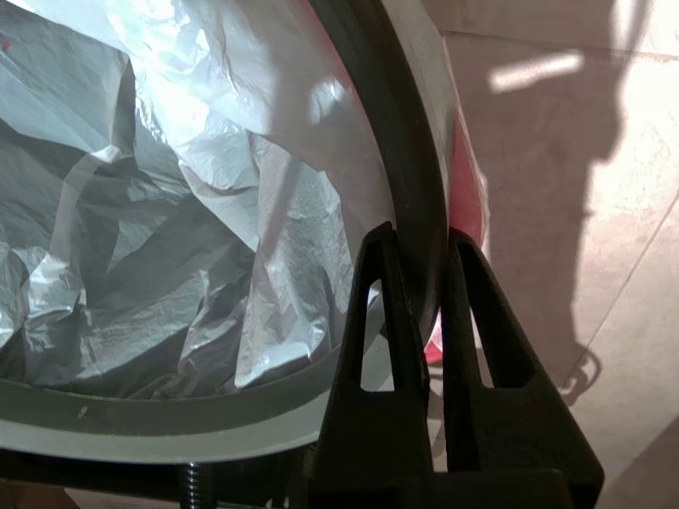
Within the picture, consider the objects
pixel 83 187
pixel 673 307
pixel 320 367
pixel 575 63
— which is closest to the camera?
pixel 320 367

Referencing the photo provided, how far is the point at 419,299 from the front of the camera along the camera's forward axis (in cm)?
12.0

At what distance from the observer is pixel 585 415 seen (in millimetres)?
626

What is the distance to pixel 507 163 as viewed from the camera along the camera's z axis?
412mm

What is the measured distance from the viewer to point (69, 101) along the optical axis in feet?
0.75

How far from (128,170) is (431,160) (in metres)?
0.18

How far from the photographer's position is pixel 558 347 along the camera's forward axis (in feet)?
1.80

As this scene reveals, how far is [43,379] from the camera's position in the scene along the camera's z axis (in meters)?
0.22

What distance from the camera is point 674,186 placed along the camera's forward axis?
1.318 feet

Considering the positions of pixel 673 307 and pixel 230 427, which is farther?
pixel 673 307

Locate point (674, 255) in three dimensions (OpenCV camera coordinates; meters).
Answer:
(0.327, 0.001, 0.446)

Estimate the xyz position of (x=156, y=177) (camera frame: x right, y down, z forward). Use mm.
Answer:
(-85, -36, 234)

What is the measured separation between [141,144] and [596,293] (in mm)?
452

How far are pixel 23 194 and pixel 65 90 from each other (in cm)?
5.0

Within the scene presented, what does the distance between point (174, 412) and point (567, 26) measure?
351mm

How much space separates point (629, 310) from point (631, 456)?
1.056 ft

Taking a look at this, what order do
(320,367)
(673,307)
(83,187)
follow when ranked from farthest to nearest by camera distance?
(673,307)
(83,187)
(320,367)

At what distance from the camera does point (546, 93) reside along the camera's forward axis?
36.9 centimetres

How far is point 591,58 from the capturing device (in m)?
0.35

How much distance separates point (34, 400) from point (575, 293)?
470mm

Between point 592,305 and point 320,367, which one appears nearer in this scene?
point 320,367

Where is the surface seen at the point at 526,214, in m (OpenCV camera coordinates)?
(0.175, -0.037, 0.441)

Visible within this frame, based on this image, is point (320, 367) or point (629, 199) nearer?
point (320, 367)
